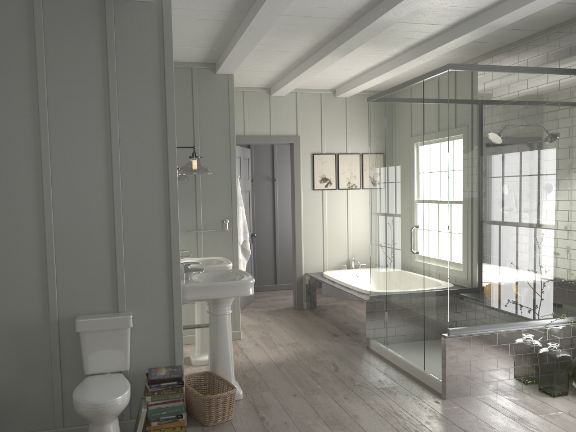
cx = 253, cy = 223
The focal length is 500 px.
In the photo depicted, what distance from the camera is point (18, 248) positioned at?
2.94 meters

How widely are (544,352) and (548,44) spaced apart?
2466 millimetres

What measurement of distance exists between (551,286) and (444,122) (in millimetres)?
1508

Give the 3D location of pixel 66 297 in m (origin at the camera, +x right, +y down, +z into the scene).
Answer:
(-1.14, 0.45, 3.02)

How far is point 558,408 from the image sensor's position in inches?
132

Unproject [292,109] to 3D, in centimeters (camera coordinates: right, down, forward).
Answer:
(49, -142, 618)

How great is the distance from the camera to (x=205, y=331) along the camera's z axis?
4.40m

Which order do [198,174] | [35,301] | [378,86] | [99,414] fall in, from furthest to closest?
[378,86] > [198,174] > [35,301] > [99,414]

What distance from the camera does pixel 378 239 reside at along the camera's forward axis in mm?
4529

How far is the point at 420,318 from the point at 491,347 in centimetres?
54

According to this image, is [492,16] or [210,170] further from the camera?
[492,16]

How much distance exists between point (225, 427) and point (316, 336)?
83.5 inches

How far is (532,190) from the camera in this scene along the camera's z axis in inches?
144

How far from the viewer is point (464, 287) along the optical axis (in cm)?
357

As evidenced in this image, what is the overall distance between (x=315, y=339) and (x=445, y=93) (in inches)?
107

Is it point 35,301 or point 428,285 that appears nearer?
point 35,301

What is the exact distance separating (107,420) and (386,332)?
266 cm

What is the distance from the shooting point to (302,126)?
6223 millimetres

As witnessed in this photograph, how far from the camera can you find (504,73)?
3.55 metres

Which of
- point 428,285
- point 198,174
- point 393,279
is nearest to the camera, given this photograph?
point 198,174

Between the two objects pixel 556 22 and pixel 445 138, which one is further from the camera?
pixel 556 22

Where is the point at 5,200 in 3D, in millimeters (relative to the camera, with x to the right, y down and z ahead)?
(-1446, -136, 2907)

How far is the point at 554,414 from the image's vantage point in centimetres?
327
